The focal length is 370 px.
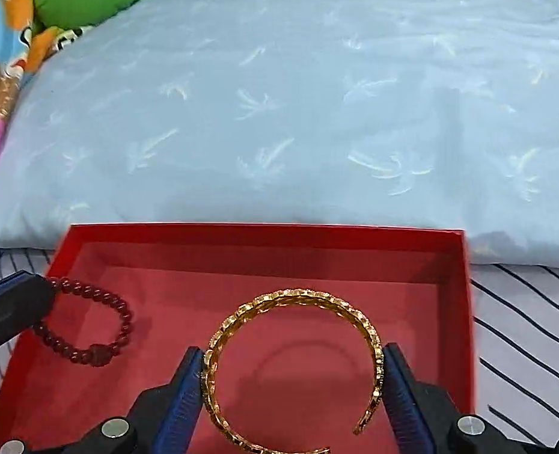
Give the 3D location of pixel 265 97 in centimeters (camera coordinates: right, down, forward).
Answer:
(-1.2, -10.3, 28.3)

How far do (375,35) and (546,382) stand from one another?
32.1cm

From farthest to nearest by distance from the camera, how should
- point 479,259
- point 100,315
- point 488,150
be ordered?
1. point 100,315
2. point 488,150
3. point 479,259

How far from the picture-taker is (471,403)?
112 mm

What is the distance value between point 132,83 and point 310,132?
0.771ft

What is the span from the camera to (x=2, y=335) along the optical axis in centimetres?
10.3

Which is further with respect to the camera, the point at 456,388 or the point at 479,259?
the point at 479,259

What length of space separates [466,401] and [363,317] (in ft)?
0.182

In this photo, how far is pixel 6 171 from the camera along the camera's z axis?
0.325 meters

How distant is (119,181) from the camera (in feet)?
0.851

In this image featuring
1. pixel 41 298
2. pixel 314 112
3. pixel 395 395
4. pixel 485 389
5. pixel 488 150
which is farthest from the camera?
pixel 314 112

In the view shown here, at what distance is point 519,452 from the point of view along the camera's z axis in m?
0.059

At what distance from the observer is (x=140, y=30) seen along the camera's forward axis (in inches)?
19.53

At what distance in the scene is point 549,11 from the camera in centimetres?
34.8

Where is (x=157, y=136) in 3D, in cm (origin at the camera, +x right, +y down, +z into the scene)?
(-9.8, -7.4, 28.4)

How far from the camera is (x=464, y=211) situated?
18.1cm

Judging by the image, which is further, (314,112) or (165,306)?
(314,112)

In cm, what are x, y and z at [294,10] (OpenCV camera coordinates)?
(1.6, -26.4, 39.8)

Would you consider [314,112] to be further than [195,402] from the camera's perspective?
Yes

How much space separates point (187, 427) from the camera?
0.291 feet

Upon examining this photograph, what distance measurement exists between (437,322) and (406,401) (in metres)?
0.109

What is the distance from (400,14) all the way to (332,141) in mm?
232

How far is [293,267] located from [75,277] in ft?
0.490
